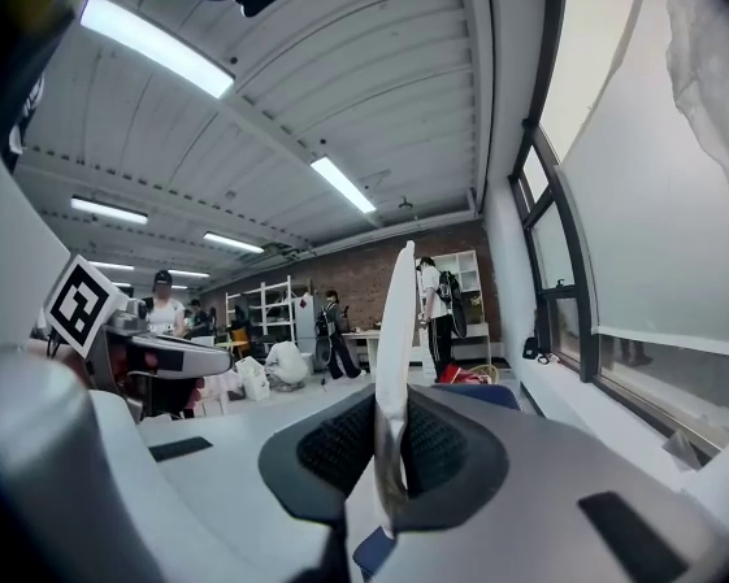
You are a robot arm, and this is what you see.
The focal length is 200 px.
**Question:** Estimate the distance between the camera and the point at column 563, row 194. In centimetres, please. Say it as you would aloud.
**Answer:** One hundred centimetres.

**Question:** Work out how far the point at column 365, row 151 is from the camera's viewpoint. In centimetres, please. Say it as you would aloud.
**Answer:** Two hundred twelve centimetres.

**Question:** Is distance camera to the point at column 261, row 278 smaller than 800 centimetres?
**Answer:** Yes.

